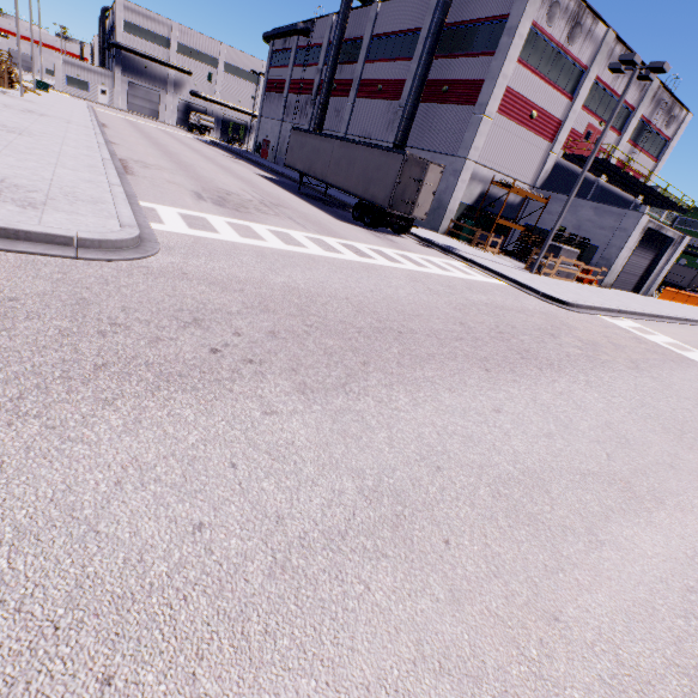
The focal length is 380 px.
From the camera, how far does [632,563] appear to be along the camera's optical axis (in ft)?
12.6

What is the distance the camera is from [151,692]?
1902 millimetres

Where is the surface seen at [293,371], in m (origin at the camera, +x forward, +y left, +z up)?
(5.14, 0.75, -0.31)

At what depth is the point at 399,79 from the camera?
101 feet

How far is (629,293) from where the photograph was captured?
28.7 m

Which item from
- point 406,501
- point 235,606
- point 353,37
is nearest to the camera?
point 235,606

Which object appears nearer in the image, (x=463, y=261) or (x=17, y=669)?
(x=17, y=669)

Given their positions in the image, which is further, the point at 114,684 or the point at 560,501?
the point at 560,501

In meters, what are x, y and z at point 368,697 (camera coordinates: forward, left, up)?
(2.17, -0.11, -1.99)

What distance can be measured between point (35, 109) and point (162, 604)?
31794 millimetres

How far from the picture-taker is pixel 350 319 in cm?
758

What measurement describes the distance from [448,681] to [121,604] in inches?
80.4

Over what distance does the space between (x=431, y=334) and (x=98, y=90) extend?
81466 mm

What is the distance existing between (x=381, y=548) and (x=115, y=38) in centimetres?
8552

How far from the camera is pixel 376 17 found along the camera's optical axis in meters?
32.9

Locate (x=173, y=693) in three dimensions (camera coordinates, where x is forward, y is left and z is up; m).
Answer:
(1.92, 0.91, -1.77)

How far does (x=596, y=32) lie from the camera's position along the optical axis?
25741 mm

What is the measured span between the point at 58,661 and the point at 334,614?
1530 millimetres

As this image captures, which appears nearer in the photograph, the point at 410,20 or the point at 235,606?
the point at 235,606

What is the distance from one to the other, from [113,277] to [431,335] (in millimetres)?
5963

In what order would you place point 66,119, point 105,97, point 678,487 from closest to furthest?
point 678,487 < point 66,119 < point 105,97

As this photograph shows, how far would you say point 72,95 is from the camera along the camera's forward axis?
59567 mm

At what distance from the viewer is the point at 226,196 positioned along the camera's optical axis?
1642 centimetres
